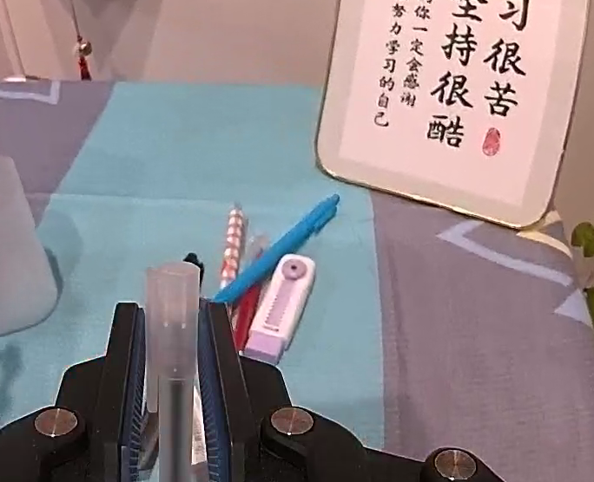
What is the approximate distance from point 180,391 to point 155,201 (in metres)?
0.300

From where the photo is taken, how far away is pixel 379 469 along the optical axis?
0.079 metres

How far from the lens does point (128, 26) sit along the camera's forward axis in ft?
2.276

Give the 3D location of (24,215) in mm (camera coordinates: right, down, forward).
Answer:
(-151, -12, 272)

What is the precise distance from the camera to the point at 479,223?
1.287 feet

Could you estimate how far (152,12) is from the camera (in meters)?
0.676

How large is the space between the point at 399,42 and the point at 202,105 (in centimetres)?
21.0

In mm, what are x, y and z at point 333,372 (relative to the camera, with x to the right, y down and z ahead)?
(23, 75, 303)

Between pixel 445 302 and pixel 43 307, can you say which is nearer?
pixel 43 307

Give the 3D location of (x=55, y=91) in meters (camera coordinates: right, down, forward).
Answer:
(-0.258, -0.161, 0.518)

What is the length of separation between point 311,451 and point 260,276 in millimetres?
257

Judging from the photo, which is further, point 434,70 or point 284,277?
point 434,70

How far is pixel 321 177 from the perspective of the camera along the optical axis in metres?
0.425

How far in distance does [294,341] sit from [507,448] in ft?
0.469

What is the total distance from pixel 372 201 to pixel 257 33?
39.4 cm

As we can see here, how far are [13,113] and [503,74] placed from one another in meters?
0.463

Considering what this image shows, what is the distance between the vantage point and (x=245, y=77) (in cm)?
74.2

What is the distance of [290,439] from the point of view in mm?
79

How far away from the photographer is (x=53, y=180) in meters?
0.411

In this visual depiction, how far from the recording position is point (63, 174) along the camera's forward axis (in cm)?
41.6

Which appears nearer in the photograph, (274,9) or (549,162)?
(549,162)

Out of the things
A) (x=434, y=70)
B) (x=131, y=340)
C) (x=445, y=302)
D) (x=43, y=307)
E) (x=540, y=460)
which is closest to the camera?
(x=131, y=340)

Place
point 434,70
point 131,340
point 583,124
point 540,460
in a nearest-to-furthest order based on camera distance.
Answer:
point 131,340 → point 540,460 → point 434,70 → point 583,124
